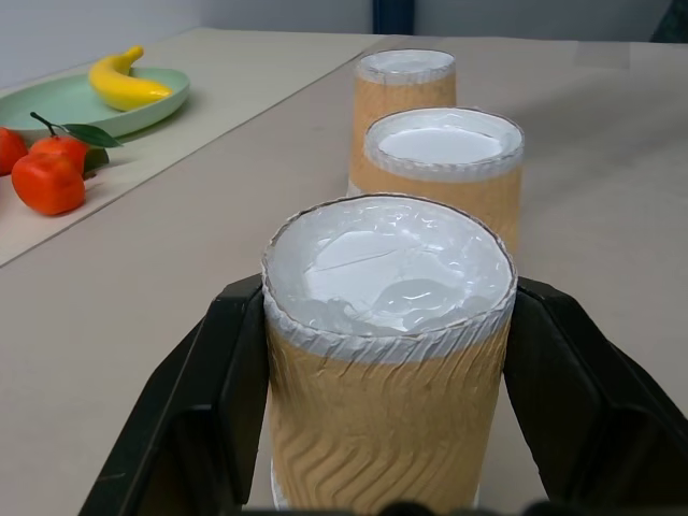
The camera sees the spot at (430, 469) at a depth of 83 millimetres.
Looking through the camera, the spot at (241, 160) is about 333 millimetres away.
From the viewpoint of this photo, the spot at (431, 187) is 129 millimetres away.
